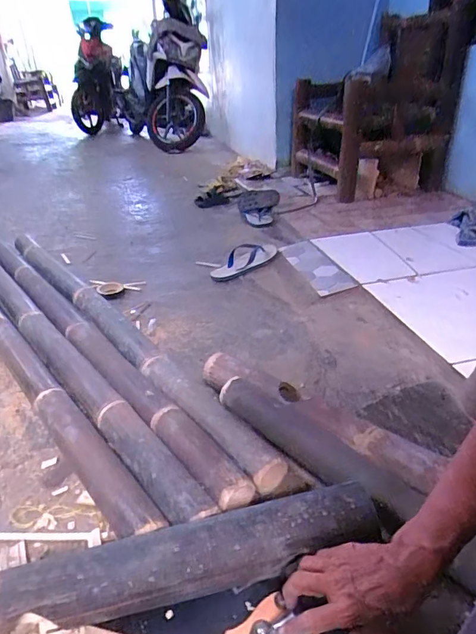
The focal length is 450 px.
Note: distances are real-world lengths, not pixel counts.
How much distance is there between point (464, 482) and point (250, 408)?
392 mm

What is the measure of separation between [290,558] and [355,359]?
553 millimetres

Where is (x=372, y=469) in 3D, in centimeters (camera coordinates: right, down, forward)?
(20.8, 23.5, 68.7)

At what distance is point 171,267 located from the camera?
159.2cm

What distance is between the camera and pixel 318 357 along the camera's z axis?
1055mm

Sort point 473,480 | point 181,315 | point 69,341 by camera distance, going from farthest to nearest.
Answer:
point 181,315, point 69,341, point 473,480

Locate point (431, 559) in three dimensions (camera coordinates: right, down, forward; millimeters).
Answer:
(199, 251, 460)

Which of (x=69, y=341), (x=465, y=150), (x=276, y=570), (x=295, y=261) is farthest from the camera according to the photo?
(x=465, y=150)

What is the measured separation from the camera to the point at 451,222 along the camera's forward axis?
1.639 metres

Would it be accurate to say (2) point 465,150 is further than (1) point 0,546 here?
Yes

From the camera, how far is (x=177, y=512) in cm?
64.4

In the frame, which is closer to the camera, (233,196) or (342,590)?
(342,590)

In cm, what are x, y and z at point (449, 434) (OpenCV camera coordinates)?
(38.6, 21.4, 81.2)

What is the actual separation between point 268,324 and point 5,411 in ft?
2.153

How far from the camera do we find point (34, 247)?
1.581 metres

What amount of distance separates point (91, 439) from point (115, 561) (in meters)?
0.267

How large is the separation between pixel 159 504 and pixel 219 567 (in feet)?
0.549

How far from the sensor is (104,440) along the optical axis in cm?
79.6

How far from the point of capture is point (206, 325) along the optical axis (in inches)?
48.49

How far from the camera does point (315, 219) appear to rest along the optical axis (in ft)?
5.920

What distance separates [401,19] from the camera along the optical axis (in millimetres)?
2216

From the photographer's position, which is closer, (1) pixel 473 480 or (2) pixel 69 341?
(1) pixel 473 480

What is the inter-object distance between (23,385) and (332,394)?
0.663m
